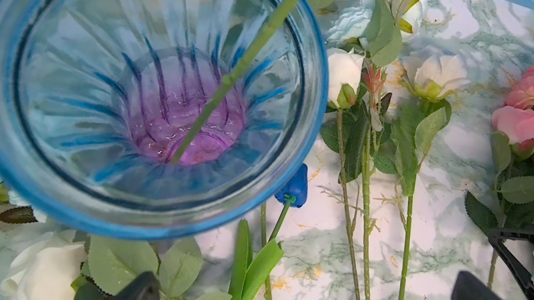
Question: If the photo is rotated 180 degrees, on which side of the stem at (406, 258) does the pink rose at (522, 125) appear, left or right?
Answer: Left.

Question: To tow the pink rose at (522, 125) further from the centre of the photo, which side of it should the rope be tied to, right or left?
Answer: Right.

Question: With col = int(2 * x / width), which index would the stem at (406, 258) get, column 1 or column 0?
Answer: Column 1.

Question: Reading the image line by line, starting at the top like a page of text, which of the pink rose at (522, 125) or the stem at (406, 258) comes earlier?
Answer: The pink rose.

